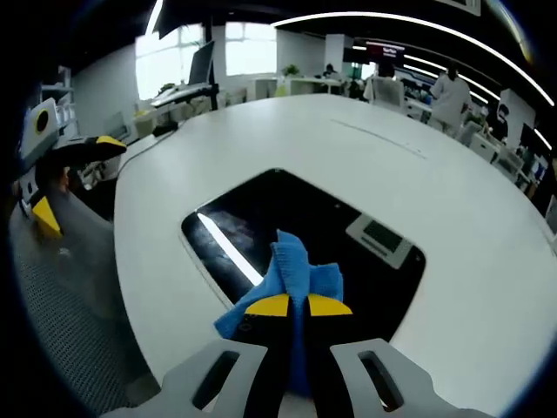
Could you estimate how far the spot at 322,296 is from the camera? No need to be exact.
approximately 11 cm
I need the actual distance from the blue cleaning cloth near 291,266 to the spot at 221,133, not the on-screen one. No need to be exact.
approximately 40 cm
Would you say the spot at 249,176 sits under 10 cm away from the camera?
no
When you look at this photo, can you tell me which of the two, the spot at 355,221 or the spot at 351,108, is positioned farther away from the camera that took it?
the spot at 351,108
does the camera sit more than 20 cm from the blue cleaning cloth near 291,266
no
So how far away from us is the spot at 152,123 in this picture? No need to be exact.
approximately 151 cm
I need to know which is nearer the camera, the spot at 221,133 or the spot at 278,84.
the spot at 221,133
